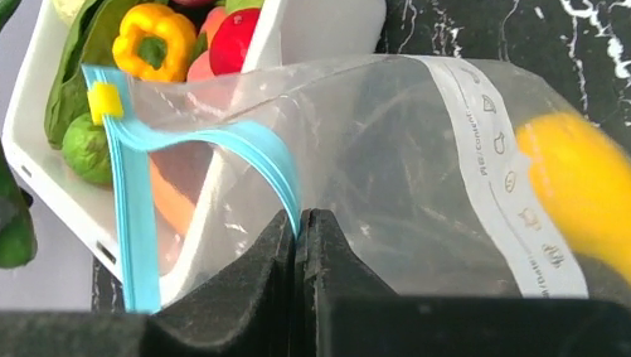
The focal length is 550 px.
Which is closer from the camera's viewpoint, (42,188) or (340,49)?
(340,49)

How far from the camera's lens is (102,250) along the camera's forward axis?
1.497 feet

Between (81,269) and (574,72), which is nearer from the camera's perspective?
(574,72)

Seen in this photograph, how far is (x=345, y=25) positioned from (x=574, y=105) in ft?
0.586

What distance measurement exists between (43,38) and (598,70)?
581 millimetres

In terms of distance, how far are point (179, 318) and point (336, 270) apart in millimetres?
32

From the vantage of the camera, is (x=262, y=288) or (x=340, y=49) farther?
(x=340, y=49)

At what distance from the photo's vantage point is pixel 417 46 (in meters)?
0.449

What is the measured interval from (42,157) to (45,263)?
0.213 metres

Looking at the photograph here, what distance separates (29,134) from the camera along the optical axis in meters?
0.641

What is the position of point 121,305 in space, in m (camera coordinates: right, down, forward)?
(-0.245, 0.160, 0.701)

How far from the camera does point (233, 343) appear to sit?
60 millimetres

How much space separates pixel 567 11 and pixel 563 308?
1.277 feet

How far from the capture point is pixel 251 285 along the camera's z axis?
9.2 centimetres

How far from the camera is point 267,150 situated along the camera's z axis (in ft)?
0.447

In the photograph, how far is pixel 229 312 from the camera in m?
0.081

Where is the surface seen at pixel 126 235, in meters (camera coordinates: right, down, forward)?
(-0.068, 0.020, 0.200)

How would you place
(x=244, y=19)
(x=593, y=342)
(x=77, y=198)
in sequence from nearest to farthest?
(x=593, y=342) < (x=244, y=19) < (x=77, y=198)

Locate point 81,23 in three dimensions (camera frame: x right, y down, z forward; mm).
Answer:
(-224, -149, 521)

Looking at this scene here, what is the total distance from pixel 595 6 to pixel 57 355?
401mm

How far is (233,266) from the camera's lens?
10.3cm

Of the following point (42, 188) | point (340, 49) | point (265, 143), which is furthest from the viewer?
point (42, 188)

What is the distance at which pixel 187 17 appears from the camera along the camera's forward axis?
1.820 ft
